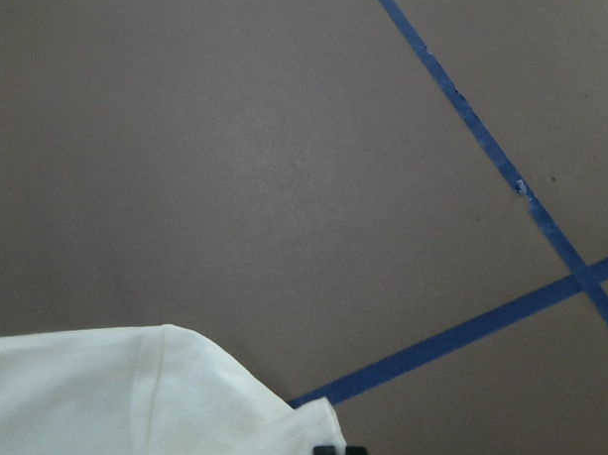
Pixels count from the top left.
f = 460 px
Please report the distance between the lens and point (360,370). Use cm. 22.0
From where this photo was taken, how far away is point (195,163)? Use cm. 27.0
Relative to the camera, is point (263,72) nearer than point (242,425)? nope
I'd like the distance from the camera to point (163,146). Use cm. 27.5
